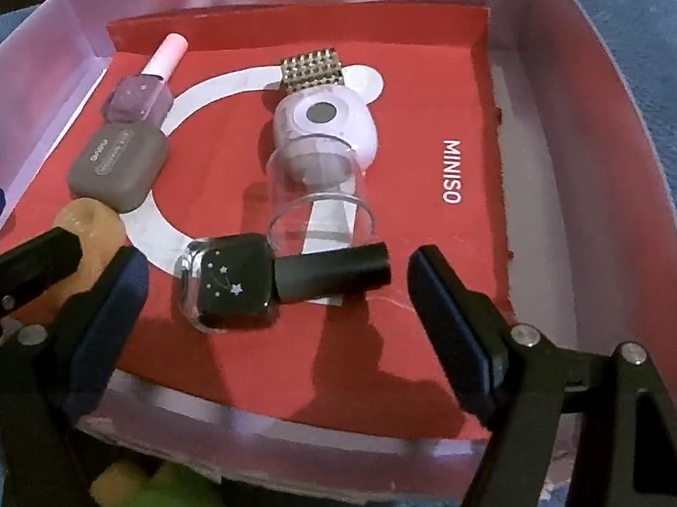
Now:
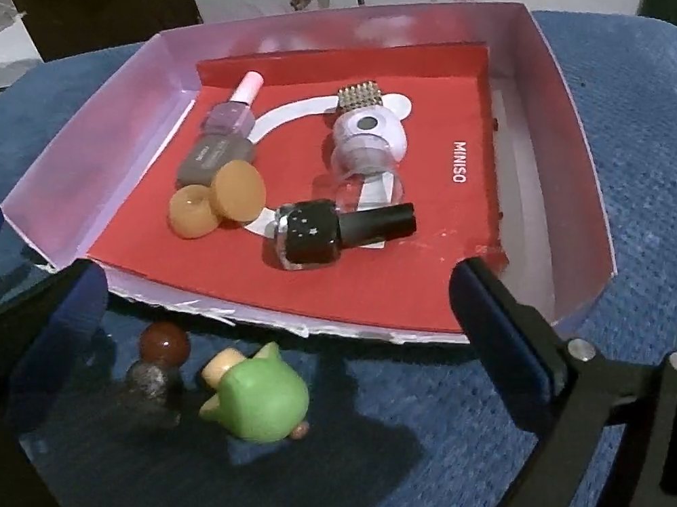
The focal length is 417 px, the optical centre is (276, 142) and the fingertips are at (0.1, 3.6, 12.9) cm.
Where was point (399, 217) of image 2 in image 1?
[365, 265]
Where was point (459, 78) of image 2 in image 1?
[448, 48]
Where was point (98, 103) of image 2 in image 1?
out of view
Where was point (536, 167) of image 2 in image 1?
[554, 179]
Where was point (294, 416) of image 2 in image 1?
out of view
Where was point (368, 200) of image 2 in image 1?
[320, 226]
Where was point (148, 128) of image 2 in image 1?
[50, 107]
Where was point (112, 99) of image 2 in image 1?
[7, 71]
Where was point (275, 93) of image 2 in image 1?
[201, 62]
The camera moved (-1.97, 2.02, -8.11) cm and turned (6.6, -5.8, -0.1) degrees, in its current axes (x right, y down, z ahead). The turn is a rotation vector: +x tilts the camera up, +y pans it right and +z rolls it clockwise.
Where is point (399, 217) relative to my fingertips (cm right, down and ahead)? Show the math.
In image 1: (365, 265)
Lens distortion: small
With the camera's turn undone = (365, 265) rotated by (-6.6, 5.8, 0.1) degrees = (415, 324)
Disparity in y = 324 - 217 = 107 px
Pixels from centre = 324 - 142 = 182 px
Depth = (focal length * move down - pixels from centre * move ahead) / disparity = (417 * 2.02 - 182 * (-8.11)) / 107 = (842.34 - (-1476.02)) / 107 = 2318.36 / 107 = 21.7 cm
Right of the camera: about 6.6 cm
Down from the camera: about 4.0 cm
Offset = (right, down, depth) - fingertips = (6.6, 4.0, 21.7) - (0.1, 3.6, 12.9) = (6.5, 0.4, 8.8) cm
Is that point where the fingertips would close? no
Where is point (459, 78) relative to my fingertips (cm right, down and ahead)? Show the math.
In image 1: (448, 48)
Lens distortion: too large to triangulate
Depth by eye: about 29.9 cm
Right of the camera: about 14.2 cm
Down from the camera: about -5.0 cm
Offset = (right, down, depth) - fingertips = (14.2, -5.0, 29.9) - (0.1, 3.6, 12.9) = (14.1, -8.6, 17.0) cm
Is that point where the fingertips would close? no
